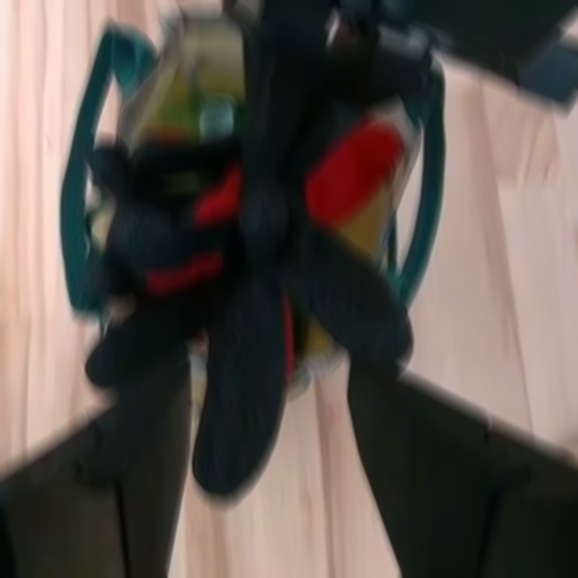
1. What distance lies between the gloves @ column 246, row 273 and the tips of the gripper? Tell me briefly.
roughly 8.2 cm
